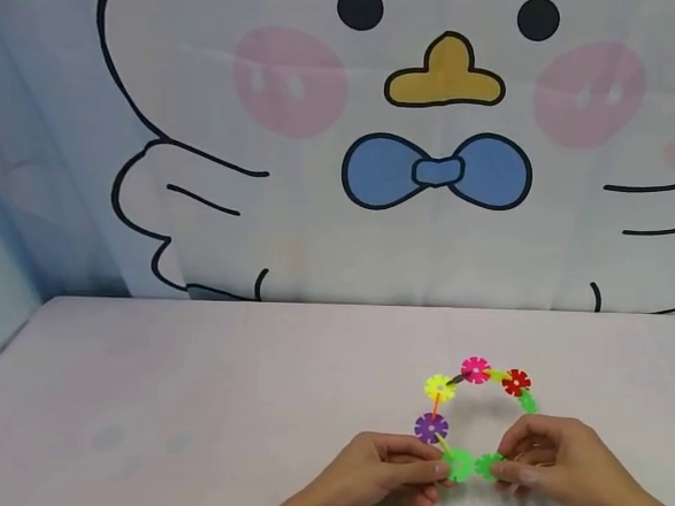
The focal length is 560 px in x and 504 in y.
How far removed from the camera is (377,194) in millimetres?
658

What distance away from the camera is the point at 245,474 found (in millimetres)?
541

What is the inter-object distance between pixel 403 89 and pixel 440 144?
80 mm

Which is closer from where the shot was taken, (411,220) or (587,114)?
(587,114)

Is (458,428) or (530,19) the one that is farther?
(458,428)

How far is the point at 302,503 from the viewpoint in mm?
461

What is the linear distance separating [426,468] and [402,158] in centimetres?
36.2

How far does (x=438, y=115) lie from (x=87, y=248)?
1.546 feet

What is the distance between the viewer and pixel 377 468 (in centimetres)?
47.8

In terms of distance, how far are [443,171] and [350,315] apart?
248 millimetres

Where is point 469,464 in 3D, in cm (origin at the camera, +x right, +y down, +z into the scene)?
(12.2, 21.7, 49.4)

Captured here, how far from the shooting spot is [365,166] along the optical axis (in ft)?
2.09

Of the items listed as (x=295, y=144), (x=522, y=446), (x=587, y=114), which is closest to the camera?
(x=522, y=446)

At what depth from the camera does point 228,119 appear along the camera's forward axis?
627 mm

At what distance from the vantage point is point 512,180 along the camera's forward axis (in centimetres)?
62.1

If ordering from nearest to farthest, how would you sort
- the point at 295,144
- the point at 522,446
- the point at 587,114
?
1. the point at 522,446
2. the point at 587,114
3. the point at 295,144

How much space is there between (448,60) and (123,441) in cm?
52.9

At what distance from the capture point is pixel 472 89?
1.903ft

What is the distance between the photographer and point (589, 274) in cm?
68.6

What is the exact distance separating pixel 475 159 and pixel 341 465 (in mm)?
386

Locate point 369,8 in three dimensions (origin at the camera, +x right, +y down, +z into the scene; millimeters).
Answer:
(33, -247, 529)

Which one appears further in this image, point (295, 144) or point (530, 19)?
point (295, 144)

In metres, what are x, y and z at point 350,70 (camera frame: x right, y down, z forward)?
(0.017, -0.198, 0.567)
